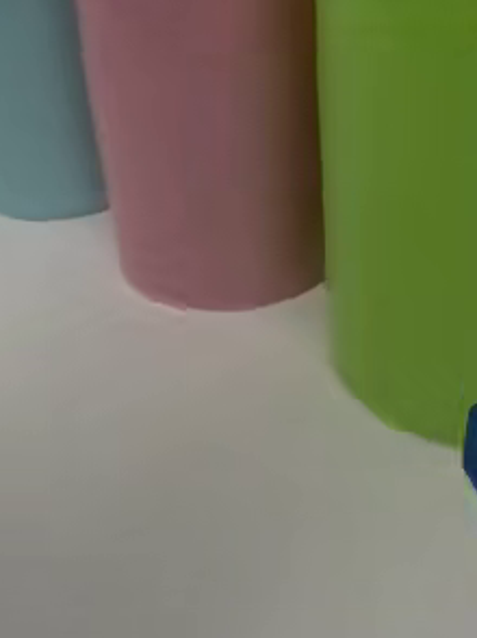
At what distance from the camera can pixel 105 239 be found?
1.903ft

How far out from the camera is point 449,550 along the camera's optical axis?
1.208ft

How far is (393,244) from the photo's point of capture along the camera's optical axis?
1.213 ft

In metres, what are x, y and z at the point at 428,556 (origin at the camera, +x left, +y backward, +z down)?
(-0.075, -0.367, 0.093)

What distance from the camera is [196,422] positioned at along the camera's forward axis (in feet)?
1.421

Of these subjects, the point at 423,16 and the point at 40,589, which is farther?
the point at 40,589

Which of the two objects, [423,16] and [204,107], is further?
[204,107]

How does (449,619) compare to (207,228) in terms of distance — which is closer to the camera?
(449,619)

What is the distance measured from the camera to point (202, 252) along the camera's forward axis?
489 mm

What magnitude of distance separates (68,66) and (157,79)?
132mm

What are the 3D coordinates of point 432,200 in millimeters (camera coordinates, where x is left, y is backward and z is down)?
(-76, -344, -47)

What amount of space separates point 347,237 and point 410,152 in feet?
0.222

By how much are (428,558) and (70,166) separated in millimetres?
349

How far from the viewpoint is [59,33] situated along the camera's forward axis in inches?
20.34

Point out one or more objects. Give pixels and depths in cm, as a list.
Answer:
- pink bin (207, 107): 43.1 cm

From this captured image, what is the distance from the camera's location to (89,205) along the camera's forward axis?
60.3 cm

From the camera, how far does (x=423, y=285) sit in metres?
0.370

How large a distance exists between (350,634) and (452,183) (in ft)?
0.568
